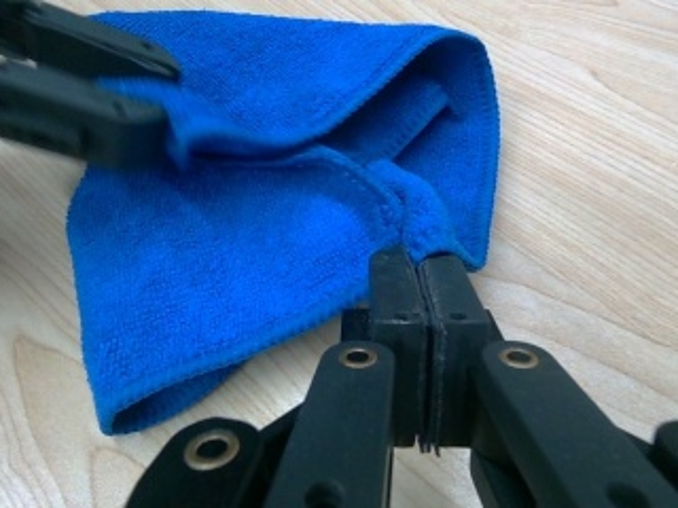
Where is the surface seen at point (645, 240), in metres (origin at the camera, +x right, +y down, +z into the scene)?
(0.100, -0.005, 0.143)

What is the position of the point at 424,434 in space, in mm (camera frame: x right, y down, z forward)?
(15, 31, 78)

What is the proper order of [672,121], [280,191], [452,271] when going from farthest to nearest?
[672,121], [280,191], [452,271]

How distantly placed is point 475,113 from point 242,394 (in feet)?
0.413

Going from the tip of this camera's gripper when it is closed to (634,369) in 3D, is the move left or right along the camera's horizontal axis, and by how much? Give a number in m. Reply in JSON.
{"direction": "right", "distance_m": 0.067}

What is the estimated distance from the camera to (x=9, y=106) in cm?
12.0

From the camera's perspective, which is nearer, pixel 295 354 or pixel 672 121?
pixel 295 354

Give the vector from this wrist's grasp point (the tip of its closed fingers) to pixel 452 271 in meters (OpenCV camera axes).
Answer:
(0.006, -0.003, -0.020)

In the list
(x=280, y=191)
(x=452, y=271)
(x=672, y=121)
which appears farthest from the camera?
(x=672, y=121)

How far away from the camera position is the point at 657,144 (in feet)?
0.530

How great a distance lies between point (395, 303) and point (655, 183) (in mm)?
128

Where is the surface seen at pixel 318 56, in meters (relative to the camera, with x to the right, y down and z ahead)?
(-0.007, -0.069, 0.161)

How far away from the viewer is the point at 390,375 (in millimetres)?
66

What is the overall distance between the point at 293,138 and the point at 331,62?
0.041 metres

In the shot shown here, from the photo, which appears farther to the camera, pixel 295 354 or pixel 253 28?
pixel 253 28

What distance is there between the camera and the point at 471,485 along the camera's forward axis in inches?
4.60

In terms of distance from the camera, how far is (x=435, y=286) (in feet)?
0.284

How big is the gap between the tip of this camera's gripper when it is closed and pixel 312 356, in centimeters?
4.8

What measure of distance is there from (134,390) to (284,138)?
0.076 metres

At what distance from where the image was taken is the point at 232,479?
0.168 ft

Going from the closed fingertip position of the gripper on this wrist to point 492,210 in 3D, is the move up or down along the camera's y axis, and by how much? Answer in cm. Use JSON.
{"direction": "up", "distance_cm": 2.2}

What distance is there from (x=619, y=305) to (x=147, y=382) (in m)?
0.132

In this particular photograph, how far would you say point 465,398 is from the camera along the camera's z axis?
2.97 inches

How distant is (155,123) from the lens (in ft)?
0.420

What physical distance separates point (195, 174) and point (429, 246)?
0.291 ft

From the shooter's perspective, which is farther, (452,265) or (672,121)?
(672,121)

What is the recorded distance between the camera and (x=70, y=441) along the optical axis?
145 millimetres
